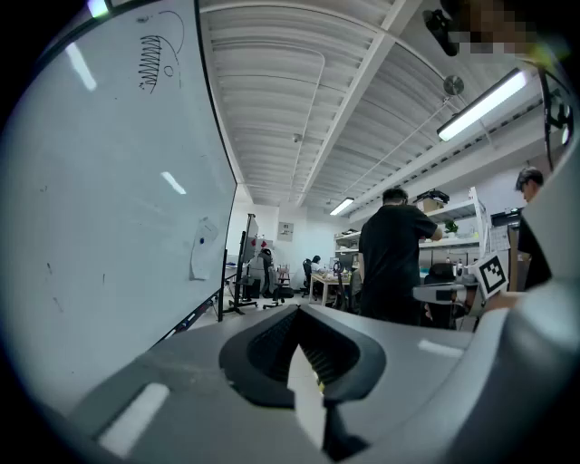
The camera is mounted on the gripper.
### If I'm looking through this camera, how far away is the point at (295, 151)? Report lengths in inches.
About 87.3 in

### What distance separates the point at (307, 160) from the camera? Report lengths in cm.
About 243.1 cm

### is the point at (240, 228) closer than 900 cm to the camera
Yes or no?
Yes

